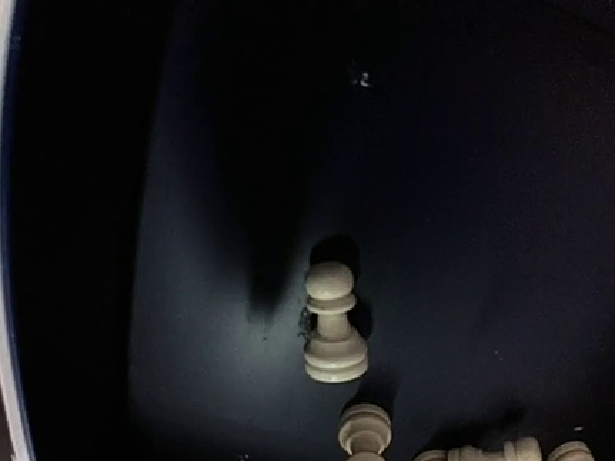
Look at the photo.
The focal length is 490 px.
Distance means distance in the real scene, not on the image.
Question: What's the distance between the spot at [418, 112] and the spot at [341, 368]? Answer in a sentence.
Answer: The actual distance between the spot at [418, 112] and the spot at [341, 368] is close to 62 mm.

Question: Report the depth value at the spot at [375, 416]. Answer in a sentence.
Answer: The photo places the spot at [375, 416] at a depth of 128 mm.

Question: depth of the spot at [341, 368]
Answer in a sentence.
Answer: The distance between the lens and the spot at [341, 368] is 114 mm.

Question: For this image, determine the depth of the spot at [336, 52]. Answer in a sentence.
Answer: The spot at [336, 52] lies at roughly 100 mm from the camera.

Question: How far is the spot at [558, 181] from where the picture was taken? Answer in a sentence.
Answer: From where the picture was taken, the spot at [558, 181] is about 106 mm away.

Question: Which is the closer of the two, the spot at [580, 458] or the spot at [418, 112]? Answer in a sentence.
Answer: Checking the spot at [580, 458] against the spot at [418, 112], the one with less depth is the spot at [418, 112].

